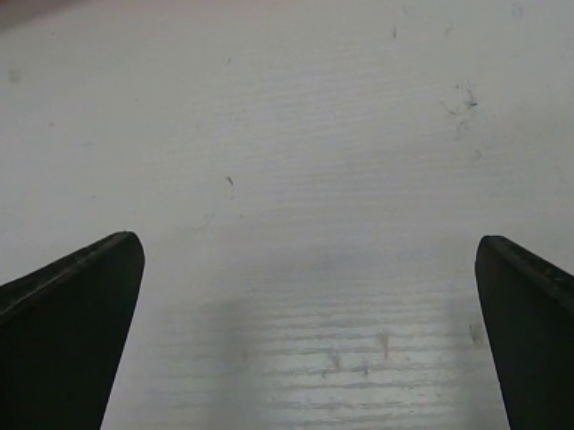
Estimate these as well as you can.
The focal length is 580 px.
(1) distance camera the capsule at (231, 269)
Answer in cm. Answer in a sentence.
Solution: I don't see a capsule.
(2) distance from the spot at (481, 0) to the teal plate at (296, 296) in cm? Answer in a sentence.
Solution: I can't find the teal plate in this picture.
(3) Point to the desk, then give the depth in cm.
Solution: (528, 39), 21.8 cm
